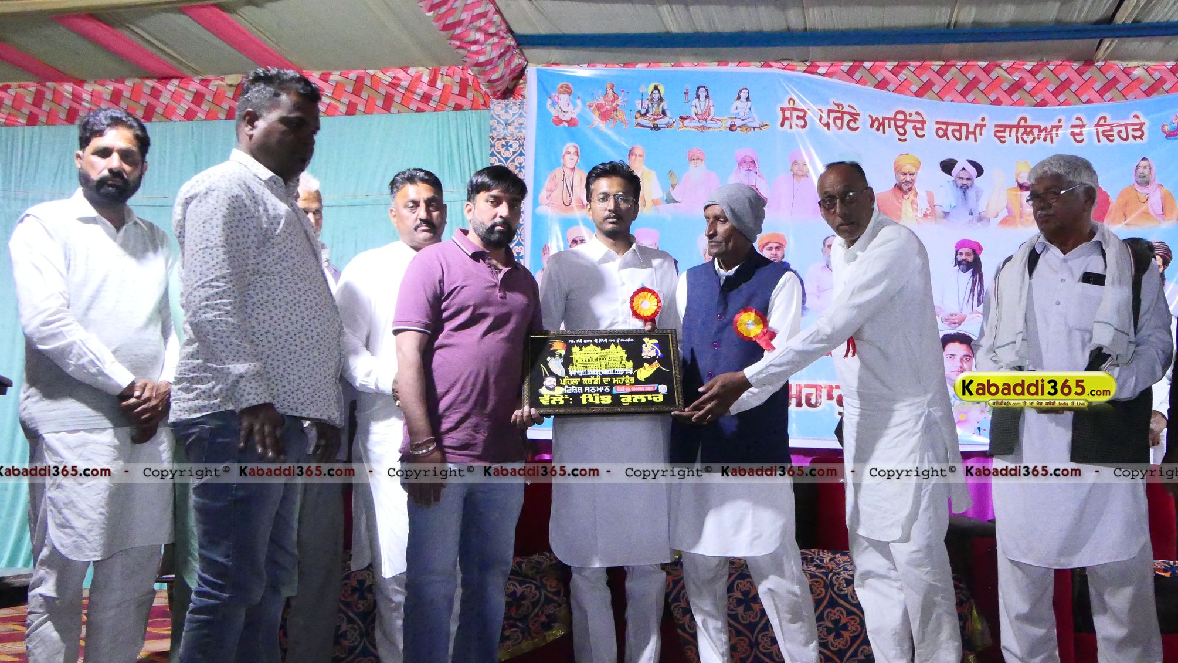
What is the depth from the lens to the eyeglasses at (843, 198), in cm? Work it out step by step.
Opposite edges: (820, 208), (867, 189)
Actual size across the line of sight ≈ 15.5 cm
Apparent size = √((867 - 820)² + (208 - 189)²) = 51 px
Focal length ≈ 1170 px
Distance = focal length · actual size / apparent size = 1170 · 15.5 / 51 = 355.6 cm
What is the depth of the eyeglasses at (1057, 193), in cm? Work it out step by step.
Opposite edges: (1027, 201), (1095, 185)
Actual size across the line of sight ≈ 20.4 cm
Apparent size = √((1095 - 1027)² + (201 - 185)²) = 70 px
Distance = focal length · actual size / apparent size = 1170 · 20.4 / 70 = 341.0 cm
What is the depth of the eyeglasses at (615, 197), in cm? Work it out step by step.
Opposite edges: (591, 200), (638, 200)
Actual size across the line of sight ≈ 15.3 cm
Apparent size = 638 - 591 = 47 px
Distance = focal length · actual size / apparent size = 1170 · 15.3 / 47 = 380.9 cm
